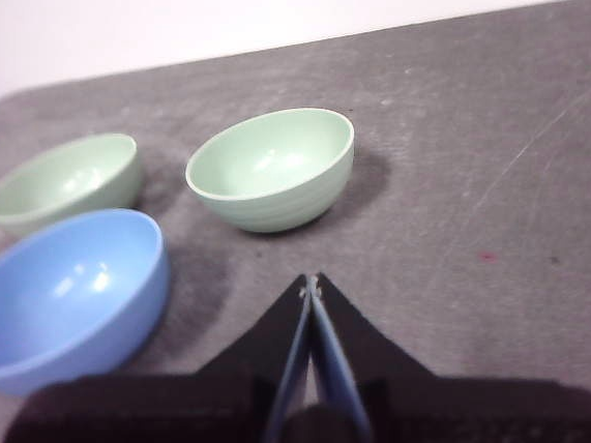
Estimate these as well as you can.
State the distance between the gripper fingertips and the blue bowl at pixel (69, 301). (in inches) Roughly is fine. Digits only. -> 11
